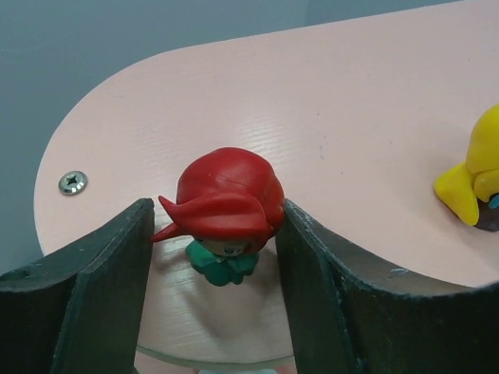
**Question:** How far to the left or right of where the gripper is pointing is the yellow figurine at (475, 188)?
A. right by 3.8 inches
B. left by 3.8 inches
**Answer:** A. right by 3.8 inches

